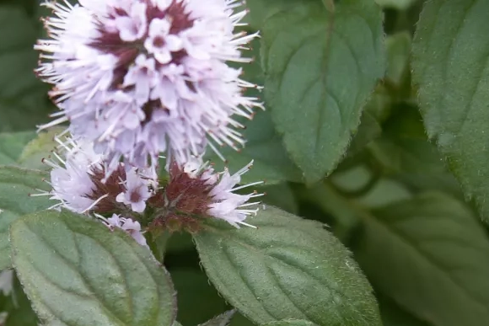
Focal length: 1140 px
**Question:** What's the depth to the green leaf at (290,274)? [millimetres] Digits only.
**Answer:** 118

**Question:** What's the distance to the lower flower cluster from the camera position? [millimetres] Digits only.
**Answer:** 116

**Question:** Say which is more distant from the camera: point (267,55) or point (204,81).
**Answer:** point (267,55)

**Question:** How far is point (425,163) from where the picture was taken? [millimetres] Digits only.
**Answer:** 151

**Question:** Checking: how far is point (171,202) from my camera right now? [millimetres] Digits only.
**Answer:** 117

